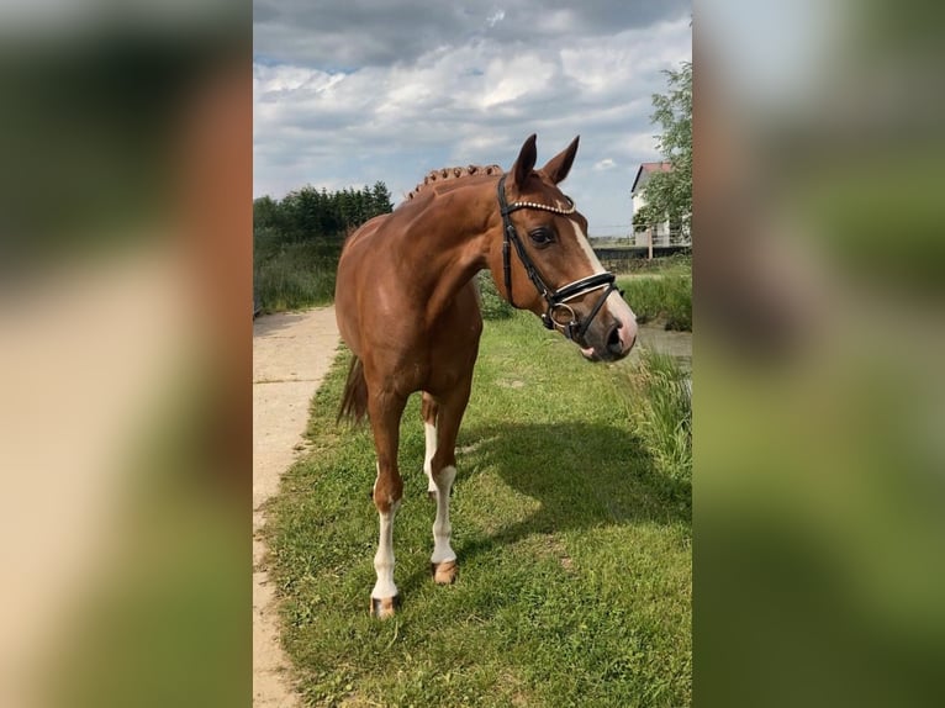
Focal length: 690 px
i need the depth for the bridle at column 537, row 279
(Unit: centimeters) Round it. Don't use digits.
Two hundred twenty-six centimetres
Report the depth value at the horse at column 445, row 320. (Unit: centimeters) Round it. Don't use digits.
Two hundred sixty-eight centimetres
